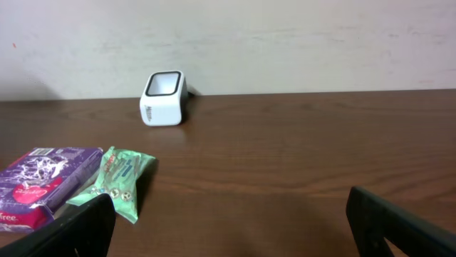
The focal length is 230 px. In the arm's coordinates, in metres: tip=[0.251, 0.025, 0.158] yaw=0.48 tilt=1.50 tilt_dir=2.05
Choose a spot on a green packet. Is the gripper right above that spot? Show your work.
Green packet: at (124, 163)
Where the gripper would land: below the image
Error right in the image ~ -0.163 m
Error up in the image ~ 0.208 m
Image right, in the arm's axes = (cos(yaw), sin(yaw)) = (cos(0.48), sin(0.48)) = (0.887, 0.462)
Image up, in the arm's axes = (-sin(yaw), cos(yaw)) = (-0.462, 0.887)
Move = error right * image right + error up * image up = -0.163 * (0.887, 0.462) + 0.208 * (-0.462, 0.887) = (-0.241, 0.109) m
Goal = tip + move = (0.251, 0.025) + (-0.241, 0.109) = (0.010, 0.134) m
Distance to move = sqrt((-0.241)**2 + 0.109**2) = 0.265 m
Lined up (within 0.02 m)? 0.265 >= 0.02, so no
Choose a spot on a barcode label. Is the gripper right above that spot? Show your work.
Barcode label: at (40, 150)
Where the gripper would land: below the image
Error right in the image ~ -0.295 m
Error up in the image ~ 0.224 m
Image right, in the arm's axes = (cos(yaw), sin(yaw)) = (cos(0.48), sin(0.48)) = (0.887, 0.462)
Image up, in the arm's axes = (-sin(yaw), cos(yaw)) = (-0.462, 0.887)
Move = error right * image right + error up * image up = -0.295 * (0.887, 0.462) + 0.224 * (-0.462, 0.887) = (-0.365, 0.062) m
Goal = tip + move = (0.251, 0.025) + (-0.365, 0.062) = (-0.114, 0.087) m
Distance to move = sqrt((-0.365)**2 + 0.062**2) = 0.370 m
Lined up (within 0.02 m)? 0.370 >= 0.02, so no
